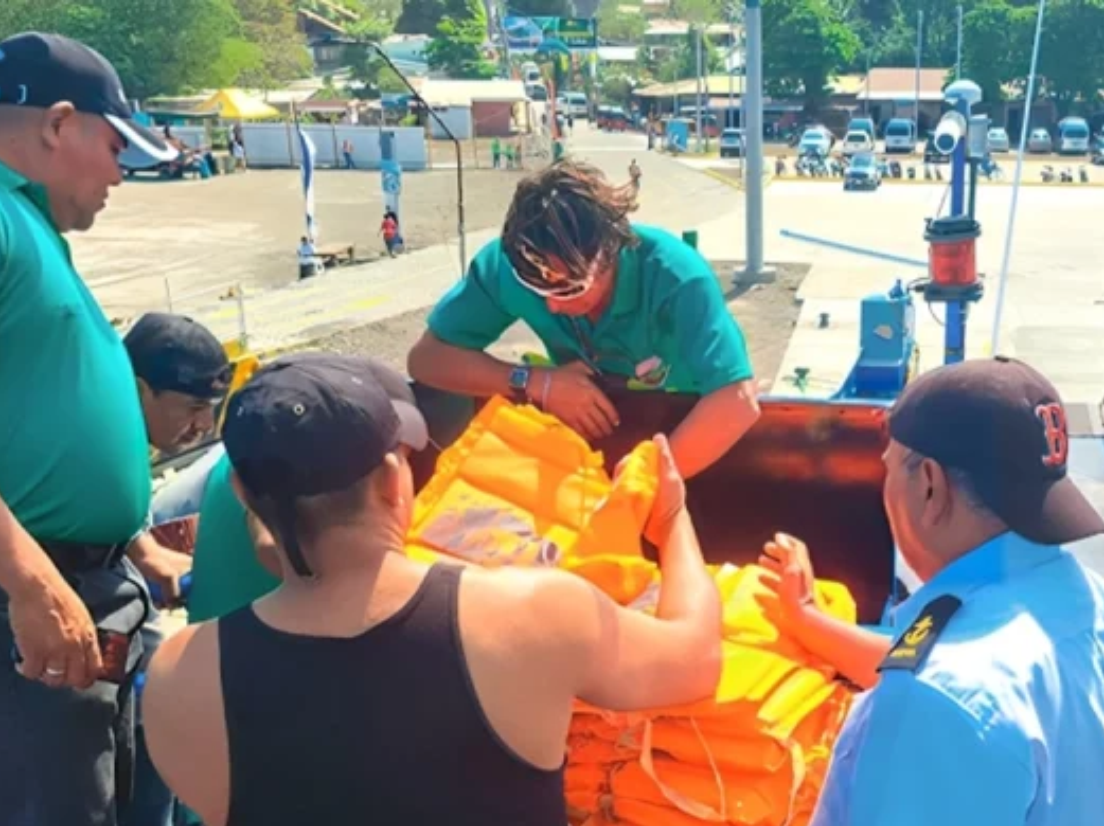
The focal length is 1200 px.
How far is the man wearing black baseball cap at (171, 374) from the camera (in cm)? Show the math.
Edge pixels: (174, 312), (174, 452)
True span ≈ 36.8 cm
Apparent span = 452 − 312 = 140 px
Distance from the camera = focal length × true span / apparent span = 1200 × 36.8 / 140 = 315.4 cm
